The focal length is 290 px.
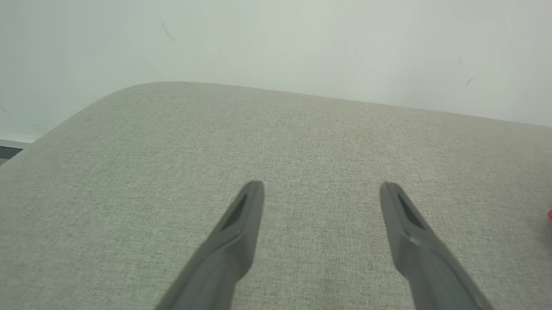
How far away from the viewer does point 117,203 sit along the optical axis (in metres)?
0.223

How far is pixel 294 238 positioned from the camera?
0.189 m

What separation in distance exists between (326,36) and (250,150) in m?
0.358

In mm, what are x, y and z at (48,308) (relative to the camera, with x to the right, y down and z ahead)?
(-123, 83, 158)

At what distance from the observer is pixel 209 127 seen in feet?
1.029

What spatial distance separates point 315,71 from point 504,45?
1.141 ft

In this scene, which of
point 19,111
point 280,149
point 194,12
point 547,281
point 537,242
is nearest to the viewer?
point 547,281

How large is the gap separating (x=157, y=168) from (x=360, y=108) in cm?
24.5

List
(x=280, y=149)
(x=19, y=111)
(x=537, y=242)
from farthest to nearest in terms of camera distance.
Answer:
(x=19, y=111), (x=280, y=149), (x=537, y=242)

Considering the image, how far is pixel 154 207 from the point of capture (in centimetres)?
21.7

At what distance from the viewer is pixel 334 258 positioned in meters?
0.175

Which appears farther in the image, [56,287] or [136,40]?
[136,40]

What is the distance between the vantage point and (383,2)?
1.612 feet

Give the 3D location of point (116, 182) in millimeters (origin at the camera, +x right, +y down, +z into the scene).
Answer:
(-126, 23, 244)

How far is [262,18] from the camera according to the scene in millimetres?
542

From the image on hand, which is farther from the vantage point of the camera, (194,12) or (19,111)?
(19,111)

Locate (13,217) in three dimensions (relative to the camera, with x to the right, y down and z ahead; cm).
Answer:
(-18.7, 4.5, 21.9)

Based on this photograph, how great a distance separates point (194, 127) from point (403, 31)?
16.32 inches

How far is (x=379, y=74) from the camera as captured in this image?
0.554 m

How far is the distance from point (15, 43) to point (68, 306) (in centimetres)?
72.1

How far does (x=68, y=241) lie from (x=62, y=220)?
0.023m

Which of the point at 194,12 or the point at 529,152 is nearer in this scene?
the point at 529,152

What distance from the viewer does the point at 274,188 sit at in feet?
0.751
